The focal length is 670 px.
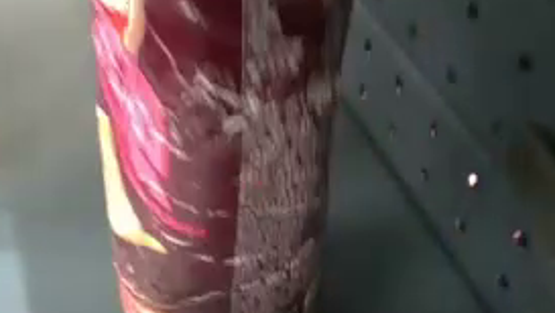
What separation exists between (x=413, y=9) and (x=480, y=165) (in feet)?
0.20

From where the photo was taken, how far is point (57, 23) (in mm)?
364

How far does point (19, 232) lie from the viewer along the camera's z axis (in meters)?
0.27

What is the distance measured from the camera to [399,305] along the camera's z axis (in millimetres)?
250

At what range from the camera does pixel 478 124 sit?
22.0 cm

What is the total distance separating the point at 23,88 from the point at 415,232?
8.03 inches

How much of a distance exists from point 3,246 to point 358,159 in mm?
158

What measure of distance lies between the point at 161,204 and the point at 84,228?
0.511 feet

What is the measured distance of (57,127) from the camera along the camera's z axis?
312 mm

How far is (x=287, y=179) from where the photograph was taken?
0.13 metres

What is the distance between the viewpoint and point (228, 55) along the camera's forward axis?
106 millimetres

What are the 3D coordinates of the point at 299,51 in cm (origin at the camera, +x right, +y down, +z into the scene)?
(0.3, -1.7, 11.0)

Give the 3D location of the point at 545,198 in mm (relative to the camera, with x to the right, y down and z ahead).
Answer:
(43, 7, 114)

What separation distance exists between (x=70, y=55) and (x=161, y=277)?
8.99 inches

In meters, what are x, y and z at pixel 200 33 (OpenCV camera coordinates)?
(-0.012, -0.019, 0.102)

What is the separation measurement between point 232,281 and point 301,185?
0.03 metres

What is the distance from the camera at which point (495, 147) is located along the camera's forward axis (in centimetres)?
21.5

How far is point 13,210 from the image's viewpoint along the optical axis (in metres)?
0.28
